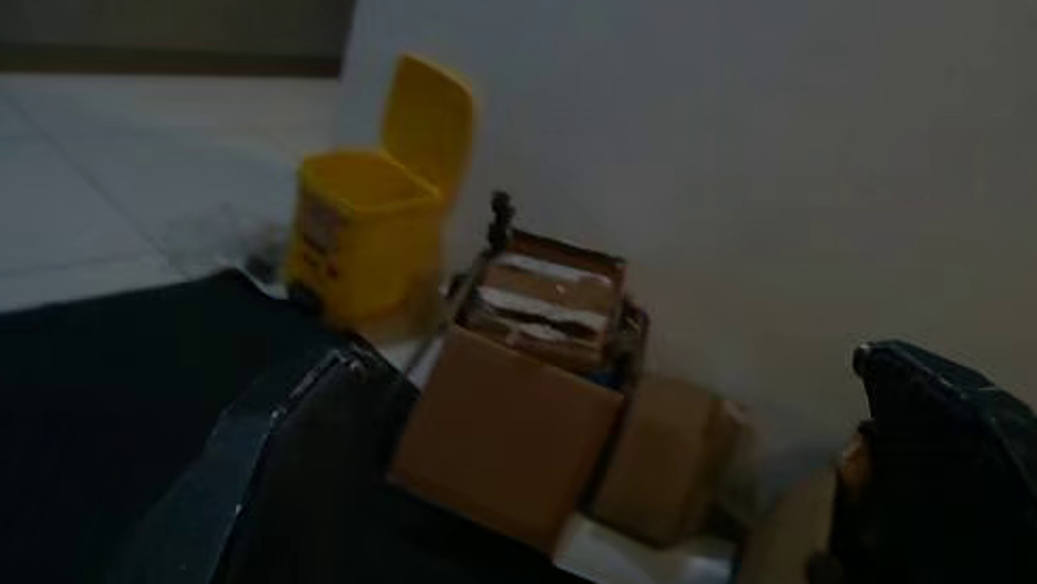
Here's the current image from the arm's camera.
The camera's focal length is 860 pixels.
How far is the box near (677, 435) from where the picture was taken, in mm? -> About 1092 millimeters from the camera.
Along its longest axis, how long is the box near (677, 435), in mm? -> Roughly 209 millimeters at its longest.
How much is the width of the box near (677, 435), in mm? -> My estimate is 145 millimeters.
